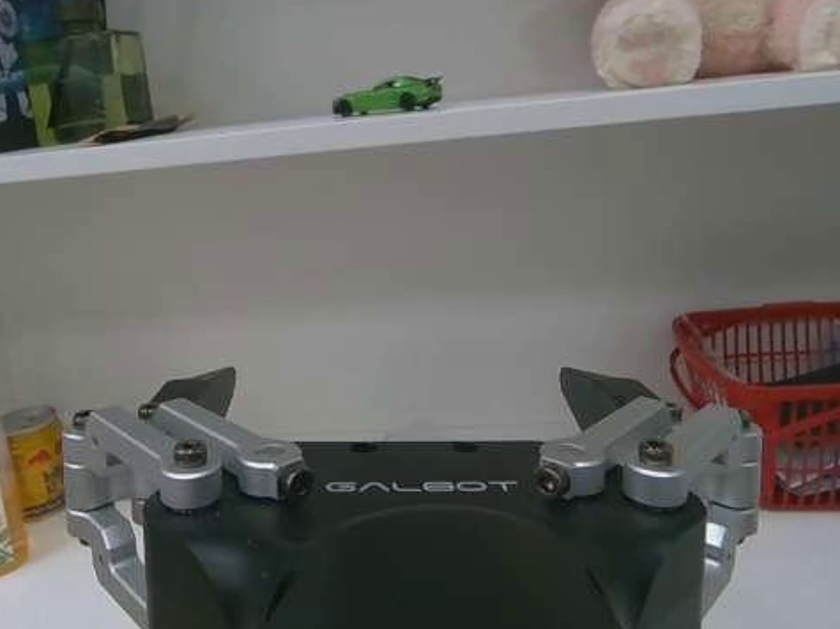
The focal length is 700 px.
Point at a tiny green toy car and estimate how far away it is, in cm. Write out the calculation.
Location: (402, 92)
Edges: (335, 101), (441, 89)
Size in pixels = √((441 − 335)² + (101 − 89)²) = 107 px
Physical size ≈ 7.7 cm
Depth = focal length × physical size / size in pixels = 700 × 7.7 / 107 = 50.4 cm
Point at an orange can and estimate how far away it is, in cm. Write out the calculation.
Location: (32, 428)
Edges: (28, 409), (52, 511)
Size in pixels = √((52 − 28)² + (511 − 409)²) = 105 px
Physical size ≈ 9.8 cm
Depth = focal length × physical size / size in pixels = 700 × 9.8 / 105 = 65.3 cm
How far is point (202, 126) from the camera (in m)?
0.707
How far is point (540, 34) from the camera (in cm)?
65.3
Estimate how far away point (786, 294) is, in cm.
67.6
